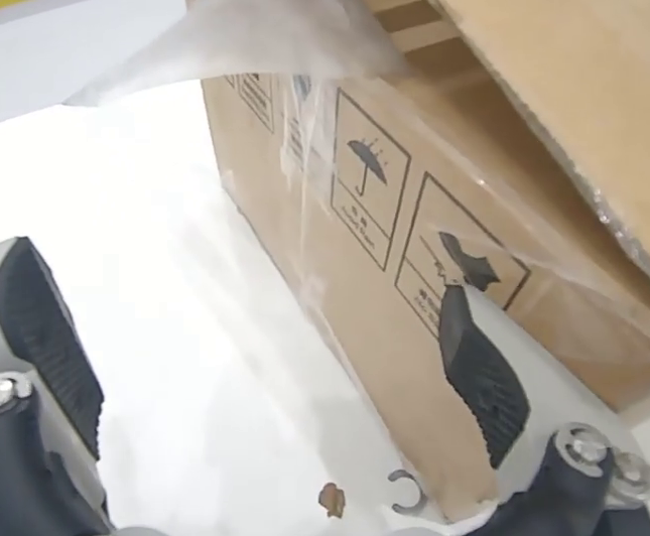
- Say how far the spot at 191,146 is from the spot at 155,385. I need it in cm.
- 18.0 cm
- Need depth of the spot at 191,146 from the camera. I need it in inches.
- 13.4 in
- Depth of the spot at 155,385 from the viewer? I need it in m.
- 0.240 m
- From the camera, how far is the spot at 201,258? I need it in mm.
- 286 mm
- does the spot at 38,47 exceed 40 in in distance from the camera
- Yes
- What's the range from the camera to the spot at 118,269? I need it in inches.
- 11.0 in
